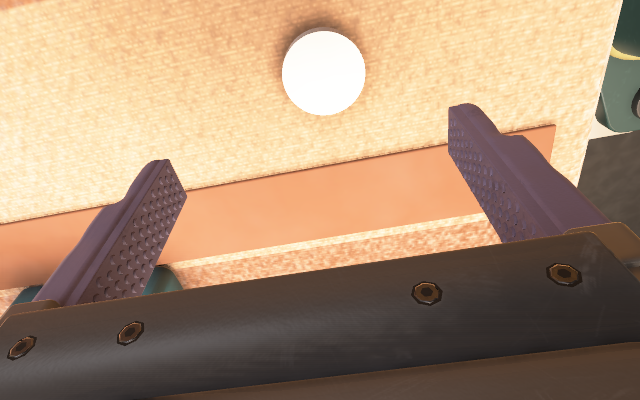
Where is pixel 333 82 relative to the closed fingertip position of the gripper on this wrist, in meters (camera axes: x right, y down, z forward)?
(0.012, -0.045, 0.048)

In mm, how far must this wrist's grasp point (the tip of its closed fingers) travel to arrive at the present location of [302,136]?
80

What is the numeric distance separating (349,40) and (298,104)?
4.3 cm

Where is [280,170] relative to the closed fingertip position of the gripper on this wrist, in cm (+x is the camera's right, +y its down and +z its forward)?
(-2.1, -0.1, 9.1)

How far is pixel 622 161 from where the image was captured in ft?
3.775

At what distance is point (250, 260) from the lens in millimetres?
289

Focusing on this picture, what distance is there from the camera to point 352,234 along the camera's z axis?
0.904 ft

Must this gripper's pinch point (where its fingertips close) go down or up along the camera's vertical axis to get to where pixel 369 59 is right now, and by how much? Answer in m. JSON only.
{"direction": "up", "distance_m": 0.058}

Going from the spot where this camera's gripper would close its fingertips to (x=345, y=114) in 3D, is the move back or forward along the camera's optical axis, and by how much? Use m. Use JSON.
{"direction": "forward", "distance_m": 0.069}

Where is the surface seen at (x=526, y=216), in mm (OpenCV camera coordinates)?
(49, 4, 89)

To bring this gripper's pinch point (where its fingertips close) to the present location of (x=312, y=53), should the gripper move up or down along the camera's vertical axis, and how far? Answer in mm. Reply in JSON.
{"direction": "up", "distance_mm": 57}

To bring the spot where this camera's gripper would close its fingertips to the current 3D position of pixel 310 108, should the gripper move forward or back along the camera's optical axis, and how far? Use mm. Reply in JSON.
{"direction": "forward", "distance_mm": 56}

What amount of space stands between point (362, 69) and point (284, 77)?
0.136ft

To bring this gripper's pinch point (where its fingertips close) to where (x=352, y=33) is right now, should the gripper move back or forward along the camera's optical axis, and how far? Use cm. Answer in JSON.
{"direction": "forward", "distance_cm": 4.4}

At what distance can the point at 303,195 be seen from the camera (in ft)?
0.823

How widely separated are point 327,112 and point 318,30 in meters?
0.043

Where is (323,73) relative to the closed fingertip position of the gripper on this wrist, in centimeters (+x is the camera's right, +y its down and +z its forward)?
(0.7, -4.8, 4.5)

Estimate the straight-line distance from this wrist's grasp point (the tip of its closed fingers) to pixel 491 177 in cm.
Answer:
7.1

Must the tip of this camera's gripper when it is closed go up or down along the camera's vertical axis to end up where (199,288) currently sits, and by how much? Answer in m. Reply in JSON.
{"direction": "down", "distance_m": 0.035}

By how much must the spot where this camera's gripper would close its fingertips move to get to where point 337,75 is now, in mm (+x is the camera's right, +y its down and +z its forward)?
(14, -48, 46)
